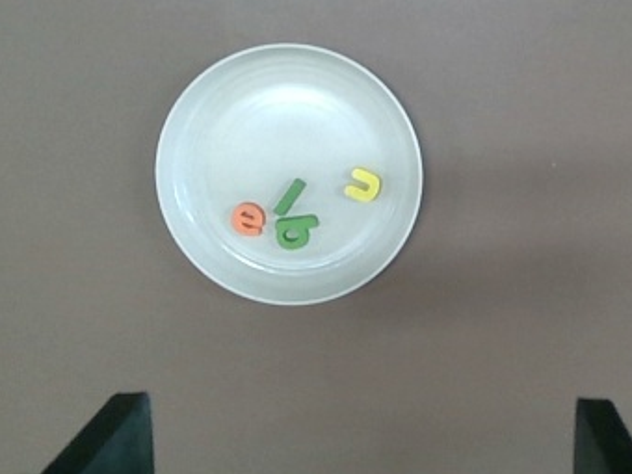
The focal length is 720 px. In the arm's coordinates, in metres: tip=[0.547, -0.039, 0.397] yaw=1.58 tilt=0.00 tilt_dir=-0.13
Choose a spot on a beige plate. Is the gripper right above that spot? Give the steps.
Beige plate: at (266, 123)
Spot straight below the gripper: (398, 169)
Offset right in the image: about -0.101 m
Offset up in the image: about 0.036 m
Image right, in the arm's axes = (cos(yaw), sin(yaw)) = (cos(1.58), sin(1.58)) = (-0.009, 1.000)
Image up, in the arm's axes = (-sin(yaw), cos(yaw)) = (-1.000, -0.009)
Move = offset right * image right + offset up * image up = -0.101 * (-0.009, 1.000) + 0.036 * (-1.000, -0.009) = (-0.035, -0.101) m
New position = tip + move = (0.547, -0.039) + (-0.035, -0.101) = (0.512, -0.140) m
Distance to move = sqrt((-0.035)^2 + (-0.101)^2) = 0.107 m
Lined up (within 0.02 m)? 0.107 >= 0.02, so no
